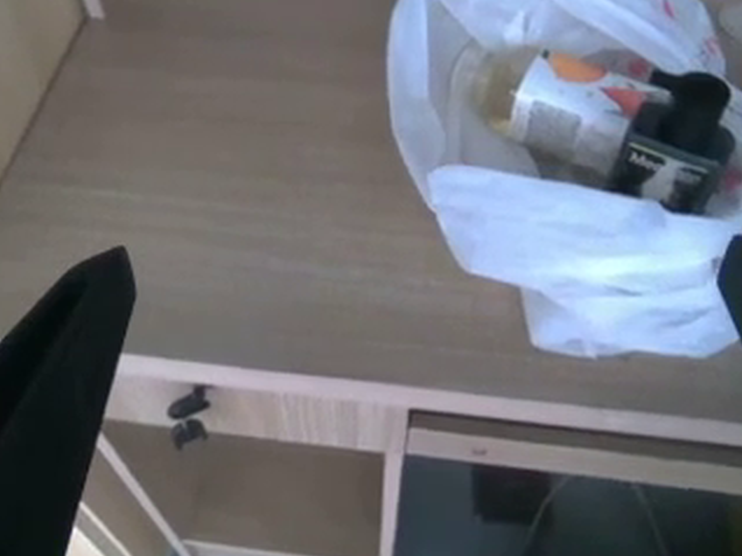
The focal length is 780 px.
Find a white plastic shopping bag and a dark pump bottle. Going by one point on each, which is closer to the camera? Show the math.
White plastic shopping bag: pixel (610, 260), depth ~ 40.4 cm
Dark pump bottle: pixel (675, 143), depth ~ 46.4 cm
Depths: 40.4 < 46.4
Answer: white plastic shopping bag
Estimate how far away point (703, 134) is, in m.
0.457
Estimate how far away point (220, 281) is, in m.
0.528
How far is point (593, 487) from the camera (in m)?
1.186
